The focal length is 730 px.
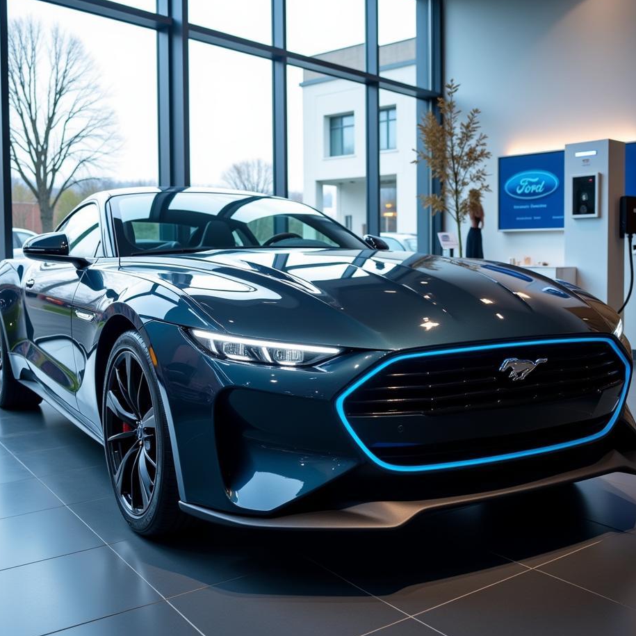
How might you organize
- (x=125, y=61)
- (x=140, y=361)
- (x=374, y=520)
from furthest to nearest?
(x=125, y=61) → (x=140, y=361) → (x=374, y=520)

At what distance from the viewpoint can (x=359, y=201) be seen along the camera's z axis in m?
8.04

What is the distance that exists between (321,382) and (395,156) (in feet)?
23.6

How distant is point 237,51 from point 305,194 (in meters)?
1.51

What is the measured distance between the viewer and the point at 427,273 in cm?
217

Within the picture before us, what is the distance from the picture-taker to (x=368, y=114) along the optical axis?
7988 mm

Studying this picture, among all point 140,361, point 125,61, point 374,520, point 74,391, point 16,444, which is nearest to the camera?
point 374,520

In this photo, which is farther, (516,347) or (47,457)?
(47,457)

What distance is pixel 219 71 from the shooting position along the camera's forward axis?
21.9ft

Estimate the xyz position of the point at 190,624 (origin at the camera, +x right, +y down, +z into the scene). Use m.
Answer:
(-0.28, 0.68, 1.63)

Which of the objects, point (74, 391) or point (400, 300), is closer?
point (400, 300)

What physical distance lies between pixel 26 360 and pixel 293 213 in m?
1.42

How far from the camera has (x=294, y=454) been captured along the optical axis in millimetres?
1682

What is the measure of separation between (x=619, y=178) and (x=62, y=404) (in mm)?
5002

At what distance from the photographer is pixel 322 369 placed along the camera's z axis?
1.66 meters

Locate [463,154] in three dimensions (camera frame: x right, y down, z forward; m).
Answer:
(1.55, -1.74, 7.81)

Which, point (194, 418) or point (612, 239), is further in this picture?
point (612, 239)

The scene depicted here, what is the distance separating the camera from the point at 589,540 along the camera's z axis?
207 centimetres

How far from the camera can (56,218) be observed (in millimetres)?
5608

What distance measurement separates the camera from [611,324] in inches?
81.0

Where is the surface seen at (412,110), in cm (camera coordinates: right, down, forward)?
(112, -246, 870)

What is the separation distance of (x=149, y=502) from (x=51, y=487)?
2.56ft

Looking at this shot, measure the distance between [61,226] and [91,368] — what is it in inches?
48.7
